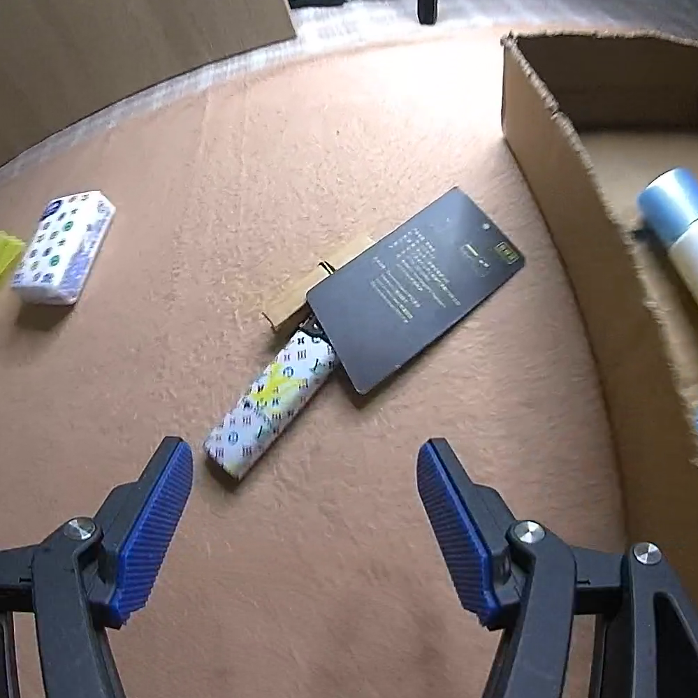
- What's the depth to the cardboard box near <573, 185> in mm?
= 140
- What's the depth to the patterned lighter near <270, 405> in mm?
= 176
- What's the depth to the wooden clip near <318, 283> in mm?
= 192
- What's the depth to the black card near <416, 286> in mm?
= 184
